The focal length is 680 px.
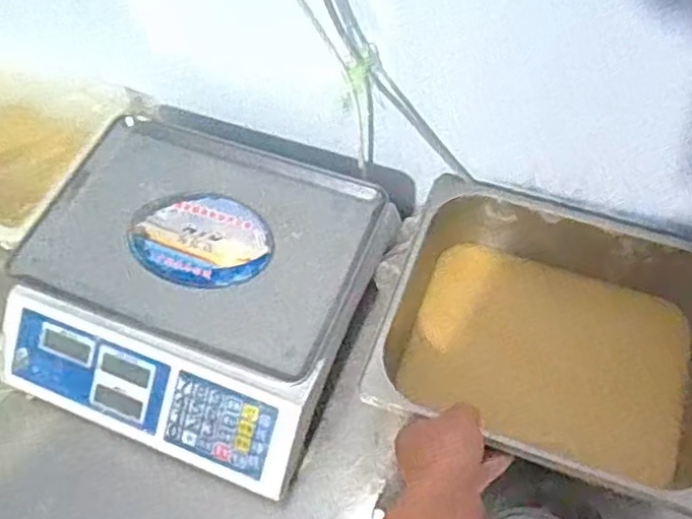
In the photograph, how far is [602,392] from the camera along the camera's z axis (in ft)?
2.33

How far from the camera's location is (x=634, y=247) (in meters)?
0.70

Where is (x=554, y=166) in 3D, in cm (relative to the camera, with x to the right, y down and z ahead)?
(22.0, -9.9, 71.2)

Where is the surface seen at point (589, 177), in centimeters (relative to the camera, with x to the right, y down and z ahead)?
(25.5, -8.6, 70.4)

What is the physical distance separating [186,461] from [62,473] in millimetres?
135

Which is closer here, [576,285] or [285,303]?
[285,303]

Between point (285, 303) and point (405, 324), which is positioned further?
point (405, 324)

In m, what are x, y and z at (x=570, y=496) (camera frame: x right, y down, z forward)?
(0.207, 0.217, 0.631)

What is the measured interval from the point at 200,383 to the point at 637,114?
1.620ft

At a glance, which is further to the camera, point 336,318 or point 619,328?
point 619,328

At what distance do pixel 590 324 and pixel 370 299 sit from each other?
0.780 ft

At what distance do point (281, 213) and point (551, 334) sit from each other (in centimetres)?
31.7

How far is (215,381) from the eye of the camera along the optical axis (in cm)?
65.0

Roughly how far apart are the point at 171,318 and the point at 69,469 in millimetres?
196

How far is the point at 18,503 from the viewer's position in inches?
27.54

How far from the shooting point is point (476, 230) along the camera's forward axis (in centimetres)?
75.5

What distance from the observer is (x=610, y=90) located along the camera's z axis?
0.65 meters

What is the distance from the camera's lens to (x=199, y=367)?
0.65m

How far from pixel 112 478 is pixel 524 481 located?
40.3cm

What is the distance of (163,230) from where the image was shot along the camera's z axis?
0.71 m

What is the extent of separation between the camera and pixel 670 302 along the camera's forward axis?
71.2 cm
